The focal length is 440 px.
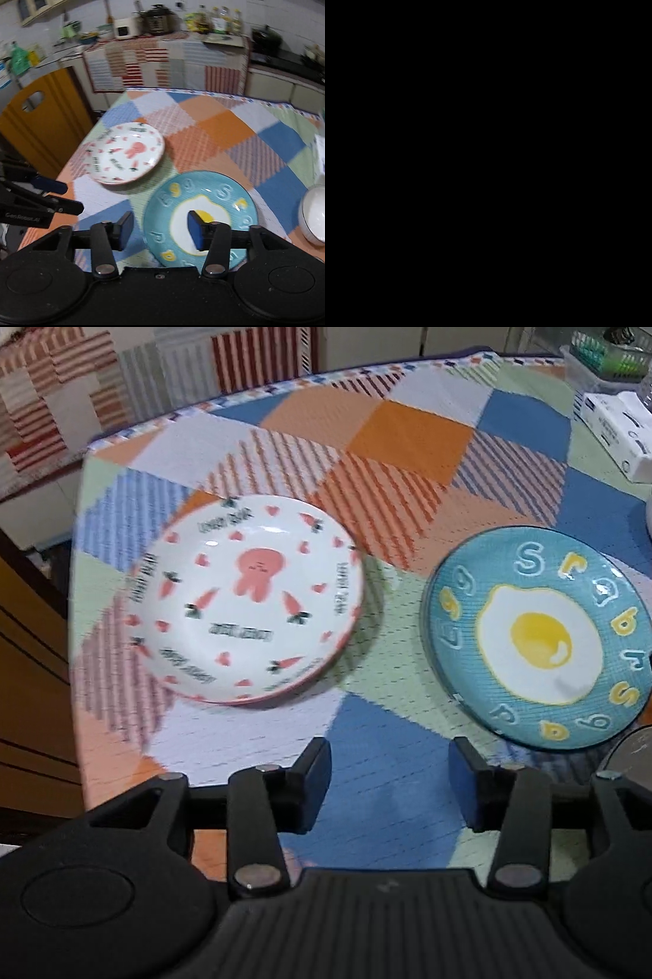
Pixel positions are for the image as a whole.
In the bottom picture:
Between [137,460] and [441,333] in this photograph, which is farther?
[441,333]

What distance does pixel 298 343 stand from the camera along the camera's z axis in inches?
43.69

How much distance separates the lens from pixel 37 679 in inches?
21.60

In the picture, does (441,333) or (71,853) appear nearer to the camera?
(71,853)

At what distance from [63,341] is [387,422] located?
105.7cm

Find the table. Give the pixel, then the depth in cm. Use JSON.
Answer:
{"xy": [416, 431], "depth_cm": 48.7}

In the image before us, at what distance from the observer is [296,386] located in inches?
21.50

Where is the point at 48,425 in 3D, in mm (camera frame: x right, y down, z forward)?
(-883, -679, 1038)

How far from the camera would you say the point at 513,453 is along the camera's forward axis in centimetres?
46.5

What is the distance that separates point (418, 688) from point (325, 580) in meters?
0.123

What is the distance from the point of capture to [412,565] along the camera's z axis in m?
0.399

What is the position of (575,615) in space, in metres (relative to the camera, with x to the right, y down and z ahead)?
(0.214, -0.032, 0.339)

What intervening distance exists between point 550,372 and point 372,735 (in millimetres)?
663

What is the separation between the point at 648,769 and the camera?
26.4cm

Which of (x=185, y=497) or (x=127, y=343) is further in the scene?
(x=127, y=343)

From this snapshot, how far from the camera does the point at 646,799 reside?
73 mm

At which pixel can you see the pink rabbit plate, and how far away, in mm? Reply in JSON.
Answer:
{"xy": [252, 598], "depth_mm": 385}

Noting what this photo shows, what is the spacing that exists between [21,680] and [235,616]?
38.2 centimetres

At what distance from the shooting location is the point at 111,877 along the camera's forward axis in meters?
0.059
